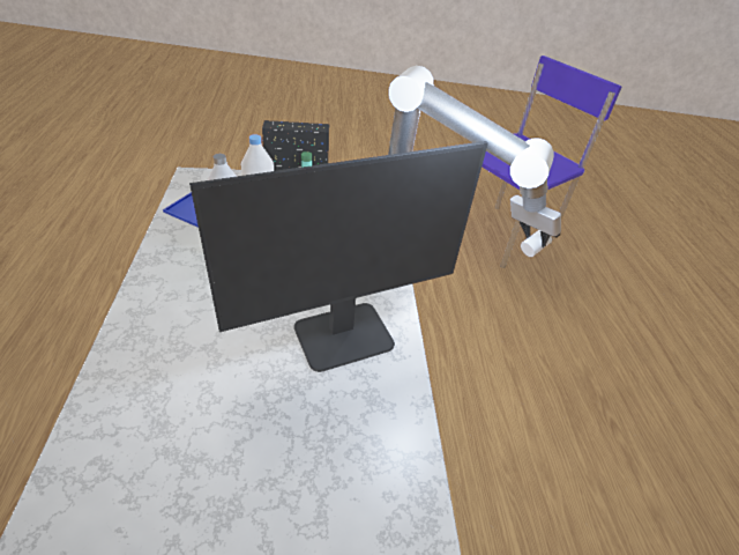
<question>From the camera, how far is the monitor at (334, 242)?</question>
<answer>Roughly 3.2ft</answer>
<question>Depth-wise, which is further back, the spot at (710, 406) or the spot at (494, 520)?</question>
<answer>The spot at (710, 406)</answer>
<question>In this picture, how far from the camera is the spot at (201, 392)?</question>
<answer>Roughly 3.4ft</answer>
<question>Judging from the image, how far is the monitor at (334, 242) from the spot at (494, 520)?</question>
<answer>Roughly 3.5ft</answer>
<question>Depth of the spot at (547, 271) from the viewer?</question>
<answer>Roughly 7.9ft</answer>
